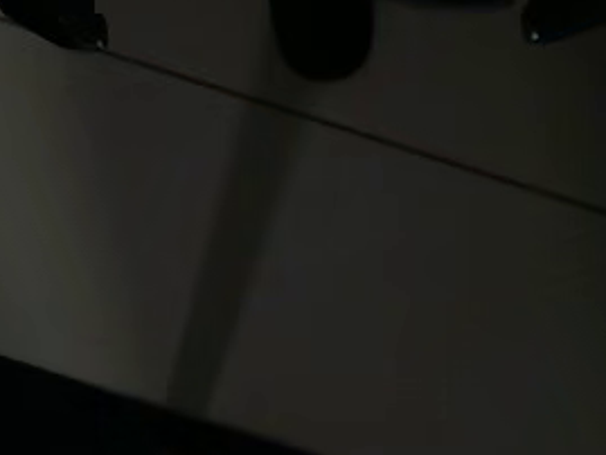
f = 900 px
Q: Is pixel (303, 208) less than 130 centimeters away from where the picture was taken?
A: yes
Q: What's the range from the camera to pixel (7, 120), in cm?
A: It's about 61.6 centimeters away.
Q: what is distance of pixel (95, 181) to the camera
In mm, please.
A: I'd say 623 millimeters.
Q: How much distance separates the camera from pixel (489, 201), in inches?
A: 25.2 inches, roughly.
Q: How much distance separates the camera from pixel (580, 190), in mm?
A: Approximately 643 millimeters.
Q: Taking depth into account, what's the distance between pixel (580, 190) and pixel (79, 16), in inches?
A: That's roughly 23.2 inches.
